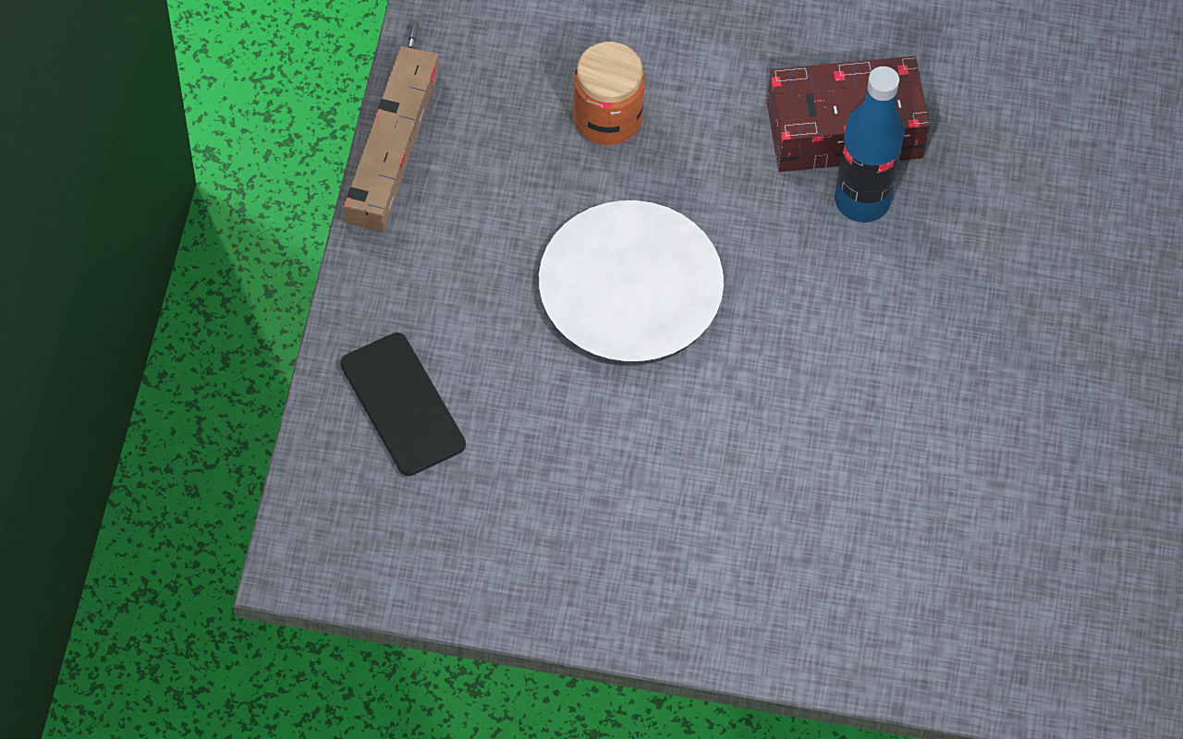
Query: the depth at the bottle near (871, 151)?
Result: ~11.2 ft
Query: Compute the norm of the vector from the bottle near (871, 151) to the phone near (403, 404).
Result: ~1.8 ft
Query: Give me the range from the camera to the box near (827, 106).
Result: ~11.6 ft
